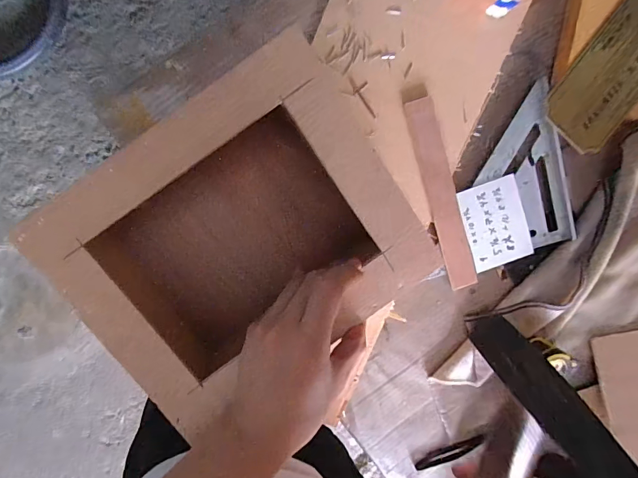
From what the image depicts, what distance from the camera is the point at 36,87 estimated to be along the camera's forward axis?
99.0 centimetres

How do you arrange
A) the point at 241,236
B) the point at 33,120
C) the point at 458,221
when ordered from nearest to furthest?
1. the point at 241,236
2. the point at 458,221
3. the point at 33,120

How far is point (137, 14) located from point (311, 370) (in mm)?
1184

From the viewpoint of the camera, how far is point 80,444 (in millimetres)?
1137

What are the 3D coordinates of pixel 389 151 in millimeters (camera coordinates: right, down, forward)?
(75, -96, 430)

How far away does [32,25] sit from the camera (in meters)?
0.973

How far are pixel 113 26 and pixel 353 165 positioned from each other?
1.101 meters

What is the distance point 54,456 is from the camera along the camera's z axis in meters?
1.134

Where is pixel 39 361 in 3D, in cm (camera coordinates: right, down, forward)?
(-84.7, 37.2, 108.9)

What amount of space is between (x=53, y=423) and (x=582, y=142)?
146.2cm

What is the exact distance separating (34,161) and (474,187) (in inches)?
45.37

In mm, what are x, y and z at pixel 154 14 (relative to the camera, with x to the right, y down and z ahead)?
(-467, -634, 1045)

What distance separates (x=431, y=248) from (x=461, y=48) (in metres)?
0.241

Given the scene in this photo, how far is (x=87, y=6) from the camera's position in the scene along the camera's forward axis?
100.5 centimetres

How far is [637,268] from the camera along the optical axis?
1.678 feet

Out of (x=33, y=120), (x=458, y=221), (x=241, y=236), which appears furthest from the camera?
(x=33, y=120)

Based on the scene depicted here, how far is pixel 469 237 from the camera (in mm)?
459

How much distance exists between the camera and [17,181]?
3.392ft

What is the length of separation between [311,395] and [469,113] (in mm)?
346

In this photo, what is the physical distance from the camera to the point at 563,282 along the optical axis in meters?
0.476

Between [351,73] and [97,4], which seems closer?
[351,73]

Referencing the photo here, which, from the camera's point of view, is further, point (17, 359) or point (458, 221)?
point (17, 359)

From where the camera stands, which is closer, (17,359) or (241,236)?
(241,236)
